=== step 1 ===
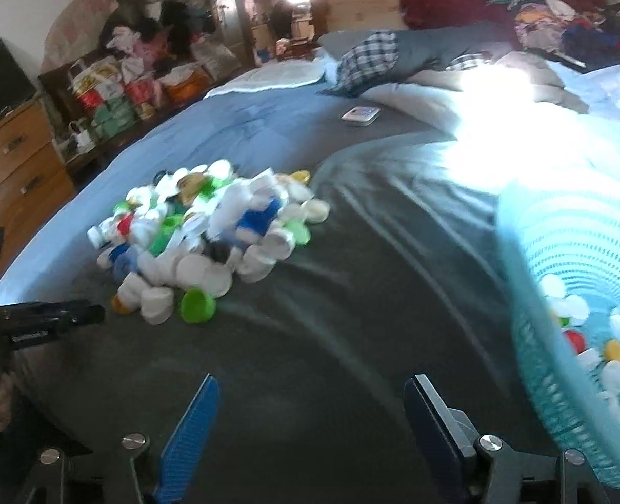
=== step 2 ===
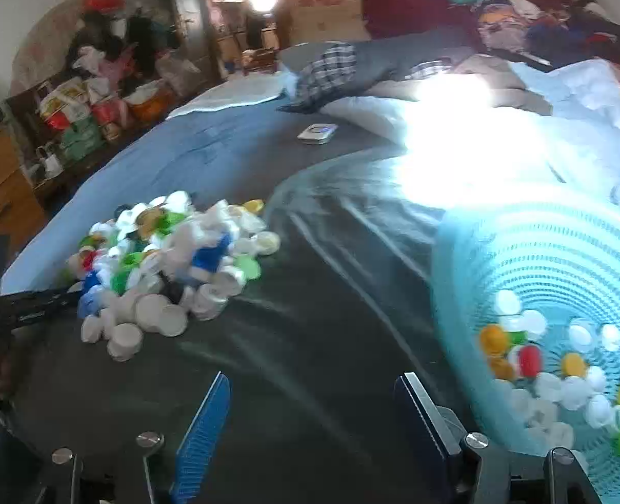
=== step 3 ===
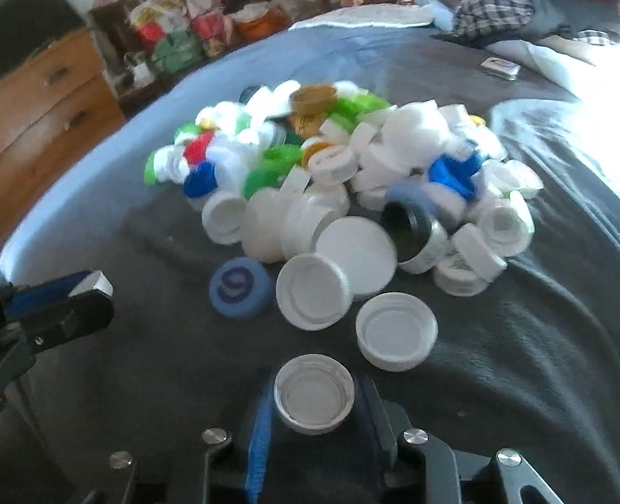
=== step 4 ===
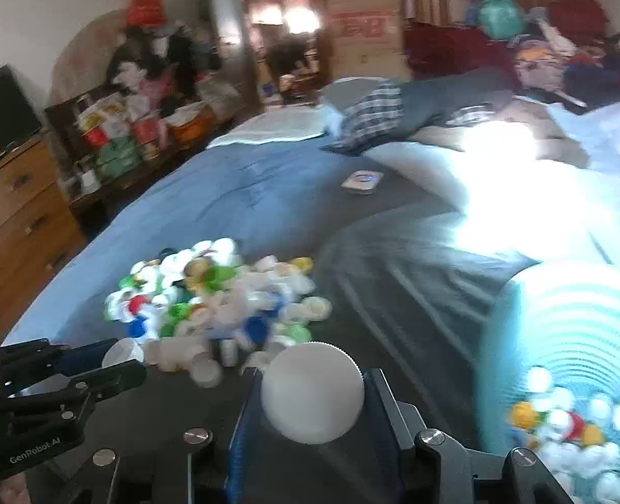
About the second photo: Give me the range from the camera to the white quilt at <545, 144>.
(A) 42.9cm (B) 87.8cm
A
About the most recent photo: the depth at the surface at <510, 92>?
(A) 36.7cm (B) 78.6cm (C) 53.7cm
B
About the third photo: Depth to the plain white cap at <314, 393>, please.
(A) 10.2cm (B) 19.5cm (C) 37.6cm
A
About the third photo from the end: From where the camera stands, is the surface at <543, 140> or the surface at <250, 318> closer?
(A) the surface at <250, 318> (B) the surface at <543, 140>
A
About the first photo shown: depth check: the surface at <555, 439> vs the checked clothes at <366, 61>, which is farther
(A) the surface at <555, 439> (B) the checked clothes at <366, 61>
B
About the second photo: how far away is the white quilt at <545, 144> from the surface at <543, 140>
1.5cm
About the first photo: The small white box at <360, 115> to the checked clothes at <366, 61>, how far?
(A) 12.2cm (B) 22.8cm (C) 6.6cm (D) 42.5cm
B
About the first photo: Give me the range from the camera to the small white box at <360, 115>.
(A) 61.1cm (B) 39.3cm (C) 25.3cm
A
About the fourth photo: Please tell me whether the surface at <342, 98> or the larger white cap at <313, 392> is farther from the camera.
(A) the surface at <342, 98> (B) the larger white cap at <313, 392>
A
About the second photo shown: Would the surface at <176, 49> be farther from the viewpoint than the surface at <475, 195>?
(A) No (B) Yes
B
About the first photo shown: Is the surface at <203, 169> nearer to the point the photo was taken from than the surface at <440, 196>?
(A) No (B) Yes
A
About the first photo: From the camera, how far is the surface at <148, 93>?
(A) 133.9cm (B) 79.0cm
A
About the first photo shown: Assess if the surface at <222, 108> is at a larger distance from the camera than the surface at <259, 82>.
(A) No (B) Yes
A
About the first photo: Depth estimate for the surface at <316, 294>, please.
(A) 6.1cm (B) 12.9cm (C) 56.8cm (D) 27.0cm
D
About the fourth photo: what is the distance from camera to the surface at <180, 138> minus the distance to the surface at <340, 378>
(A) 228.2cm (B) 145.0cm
B
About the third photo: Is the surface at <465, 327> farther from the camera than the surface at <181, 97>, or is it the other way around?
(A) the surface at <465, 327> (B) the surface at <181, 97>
B
